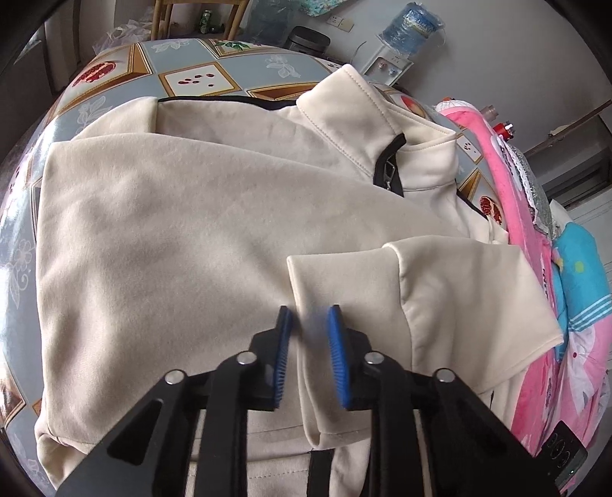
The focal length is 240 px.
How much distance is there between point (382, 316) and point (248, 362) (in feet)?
0.285

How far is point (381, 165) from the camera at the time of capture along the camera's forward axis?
0.182 m

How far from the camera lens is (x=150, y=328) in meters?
0.086

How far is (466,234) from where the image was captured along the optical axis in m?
0.234

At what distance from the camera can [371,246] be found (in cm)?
15.4

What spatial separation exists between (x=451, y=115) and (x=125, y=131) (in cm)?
66.8

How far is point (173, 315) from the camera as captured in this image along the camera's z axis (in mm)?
93

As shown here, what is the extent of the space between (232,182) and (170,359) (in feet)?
0.328

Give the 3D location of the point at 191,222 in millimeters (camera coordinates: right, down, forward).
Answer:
(-62, -19, 116)

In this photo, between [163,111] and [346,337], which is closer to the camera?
[346,337]

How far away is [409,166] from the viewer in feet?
0.682

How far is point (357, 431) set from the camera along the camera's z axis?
0.352 feet

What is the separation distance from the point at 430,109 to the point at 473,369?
456mm

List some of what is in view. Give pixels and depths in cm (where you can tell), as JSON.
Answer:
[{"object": "water dispenser", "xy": [405, 34]}, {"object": "patterned table", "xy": [191, 77], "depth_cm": 15.7}, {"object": "pink quilt", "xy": [527, 237]}, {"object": "blue cloth", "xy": [581, 275]}, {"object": "cream zip jacket", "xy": [172, 237], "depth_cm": 10.9}]

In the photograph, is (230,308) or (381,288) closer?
(230,308)

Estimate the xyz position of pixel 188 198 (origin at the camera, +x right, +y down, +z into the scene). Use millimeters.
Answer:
(-66, -32, 117)

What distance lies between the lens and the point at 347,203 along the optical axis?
154 millimetres

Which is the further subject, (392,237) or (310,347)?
(392,237)
